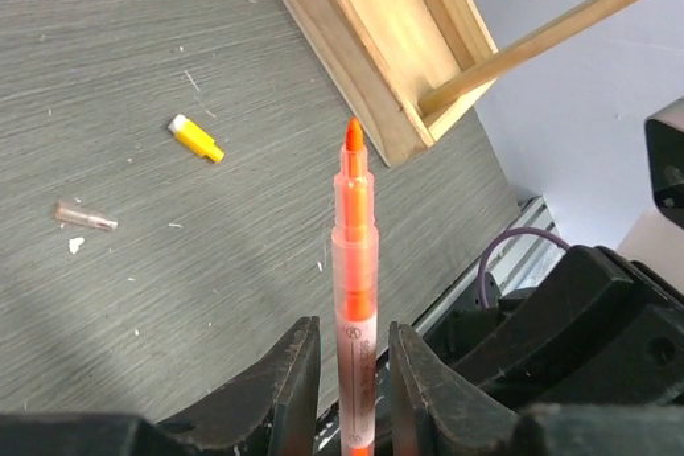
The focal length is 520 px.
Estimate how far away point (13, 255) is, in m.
0.280
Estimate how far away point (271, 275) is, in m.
0.395
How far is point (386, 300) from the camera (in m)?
0.476
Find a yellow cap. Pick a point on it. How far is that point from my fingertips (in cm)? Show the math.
Where the fingertips would meet: pixel (351, 330), depth ≈ 14.9 cm
Yellow cap: pixel (188, 131), depth ≈ 35.8 cm
Ahead = object depth - fingertip depth = 35.8 - 14.9 = 20.9 cm
Right of the fingertips ≈ -11.7 cm
Down from the fingertips ≈ -11.4 cm
Distance = sqrt(ahead^2 + right^2 + down^2) = sqrt(20.9^2 + (-11.7)^2 + (-11.4)^2) = 26.5 cm
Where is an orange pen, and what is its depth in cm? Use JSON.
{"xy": [354, 233], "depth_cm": 10.7}
